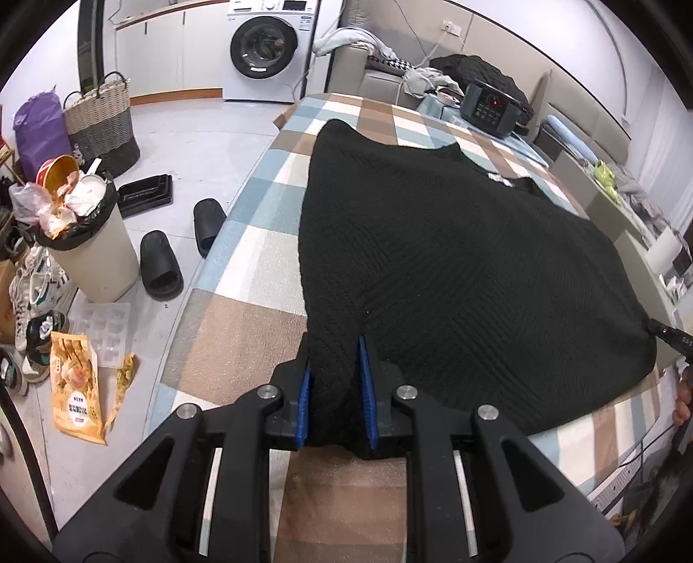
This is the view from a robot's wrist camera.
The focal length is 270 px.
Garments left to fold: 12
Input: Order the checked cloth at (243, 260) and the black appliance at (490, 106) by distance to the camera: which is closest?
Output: The checked cloth.
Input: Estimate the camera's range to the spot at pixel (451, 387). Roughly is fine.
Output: Approx. 148 millimetres.
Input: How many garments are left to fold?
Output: There are 12 garments left to fold.
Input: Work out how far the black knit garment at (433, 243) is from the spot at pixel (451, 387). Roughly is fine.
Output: Approx. 117 millimetres.
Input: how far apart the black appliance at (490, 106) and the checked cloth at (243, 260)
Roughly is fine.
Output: Approx. 1315 millimetres.
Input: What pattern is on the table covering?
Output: It has a pattern of large checks.
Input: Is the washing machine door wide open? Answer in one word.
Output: No
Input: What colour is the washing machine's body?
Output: White
